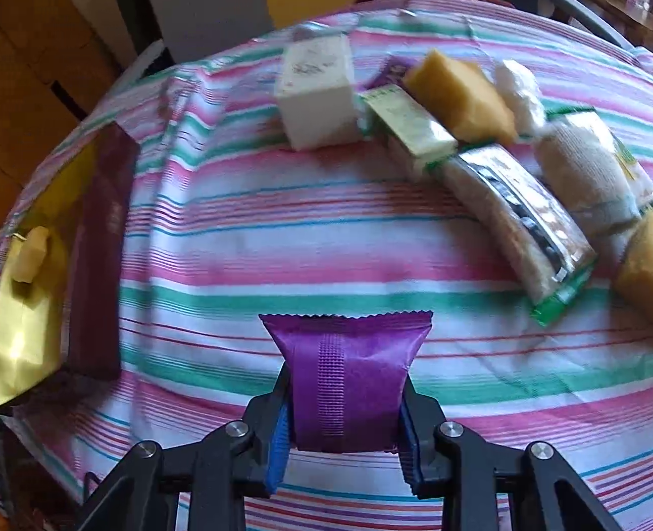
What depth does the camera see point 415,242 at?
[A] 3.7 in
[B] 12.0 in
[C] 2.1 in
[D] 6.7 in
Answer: D
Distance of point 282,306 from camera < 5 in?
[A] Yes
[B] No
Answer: B
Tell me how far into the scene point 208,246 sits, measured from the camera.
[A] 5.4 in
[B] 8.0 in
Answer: B
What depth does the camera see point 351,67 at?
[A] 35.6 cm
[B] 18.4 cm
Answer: B
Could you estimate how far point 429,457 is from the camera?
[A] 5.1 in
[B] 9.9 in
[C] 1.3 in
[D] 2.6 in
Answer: D
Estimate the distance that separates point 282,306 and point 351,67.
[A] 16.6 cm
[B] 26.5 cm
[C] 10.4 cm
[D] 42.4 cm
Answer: A
